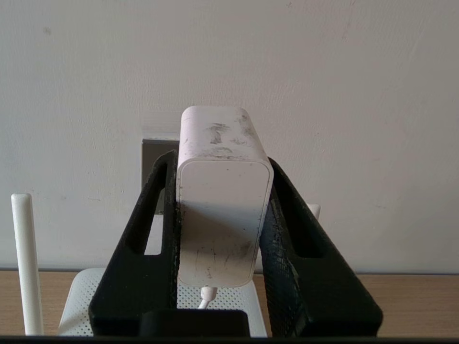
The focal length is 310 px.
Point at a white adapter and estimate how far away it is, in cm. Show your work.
Pixel: (225, 171)
Endpoints: (176, 194), (269, 199)
Span in the image = √((269 − 176)² + (199 − 194)²) = 93 px
True span ≈ 2.9 cm
Depth = focal length × true span / span in the image = 310 × 2.9 / 93 = 9.7 cm
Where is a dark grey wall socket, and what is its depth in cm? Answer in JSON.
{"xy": [155, 147], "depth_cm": 29.5}
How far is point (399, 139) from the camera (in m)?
0.326
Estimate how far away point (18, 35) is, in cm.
23.9
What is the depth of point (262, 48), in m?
0.265
